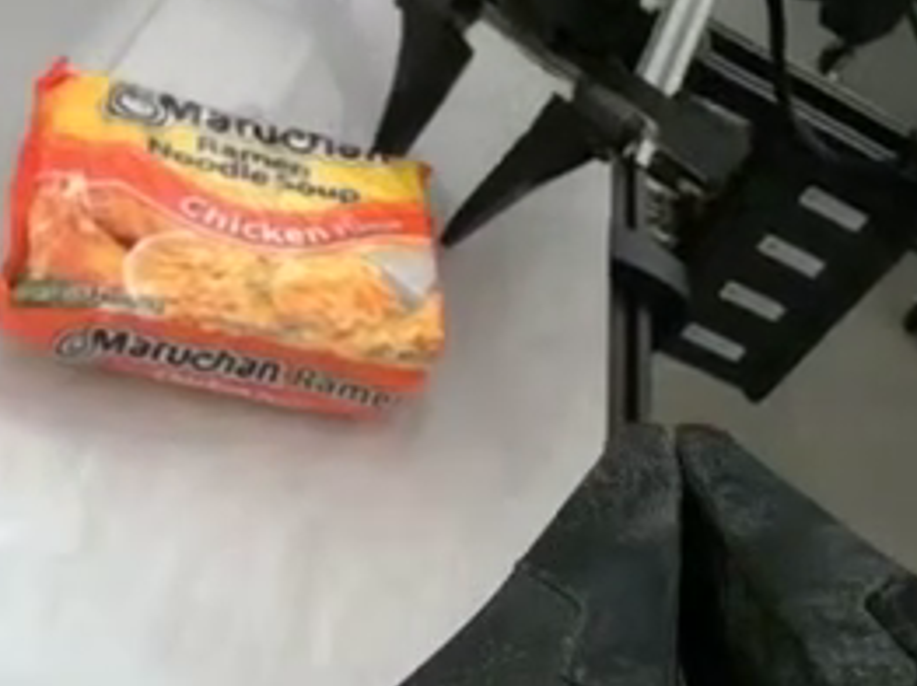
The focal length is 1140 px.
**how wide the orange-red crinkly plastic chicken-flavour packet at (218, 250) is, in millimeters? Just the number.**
125

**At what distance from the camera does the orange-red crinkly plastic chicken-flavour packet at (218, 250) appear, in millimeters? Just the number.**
331

